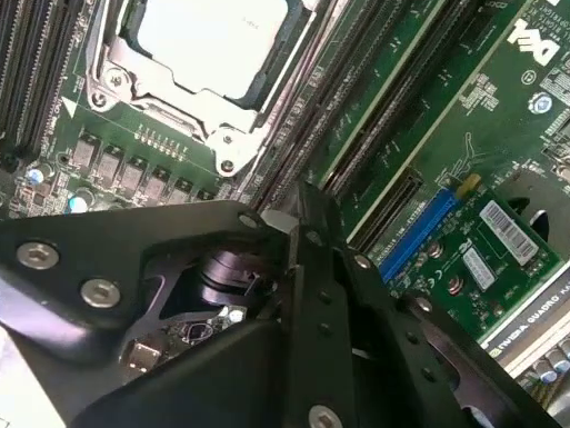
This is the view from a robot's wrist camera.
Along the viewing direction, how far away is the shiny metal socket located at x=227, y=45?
15.6 centimeters
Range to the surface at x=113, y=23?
15.6 centimeters
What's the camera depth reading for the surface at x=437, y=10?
14.4 centimeters
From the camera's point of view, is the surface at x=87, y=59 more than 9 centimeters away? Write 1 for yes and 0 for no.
1
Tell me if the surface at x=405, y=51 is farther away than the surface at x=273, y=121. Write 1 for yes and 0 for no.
0
